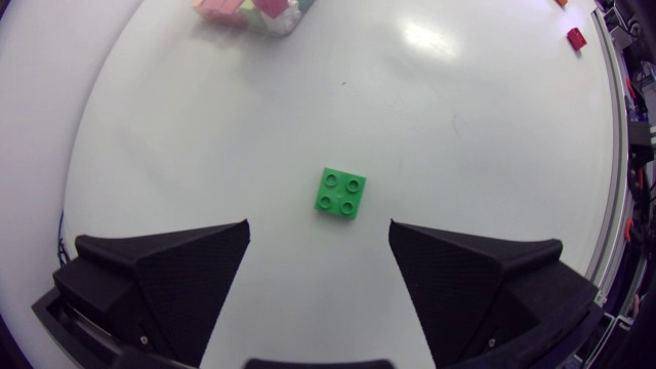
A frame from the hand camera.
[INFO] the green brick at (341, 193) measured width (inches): 1.2
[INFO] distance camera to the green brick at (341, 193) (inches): 6.5
